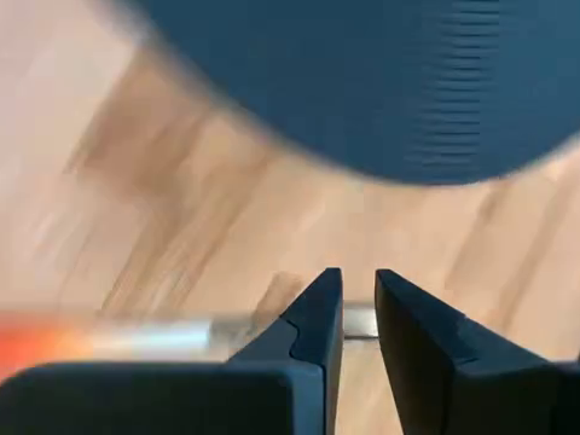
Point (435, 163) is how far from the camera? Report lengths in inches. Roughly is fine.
Roughly 7 in
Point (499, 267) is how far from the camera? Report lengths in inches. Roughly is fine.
Roughly 9 in
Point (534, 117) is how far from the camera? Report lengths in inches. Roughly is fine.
Roughly 8 in
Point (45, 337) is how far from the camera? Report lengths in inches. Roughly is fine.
Roughly 6 in
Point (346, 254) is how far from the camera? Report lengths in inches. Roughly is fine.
Roughly 7 in
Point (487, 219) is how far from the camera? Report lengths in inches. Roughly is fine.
Roughly 8 in
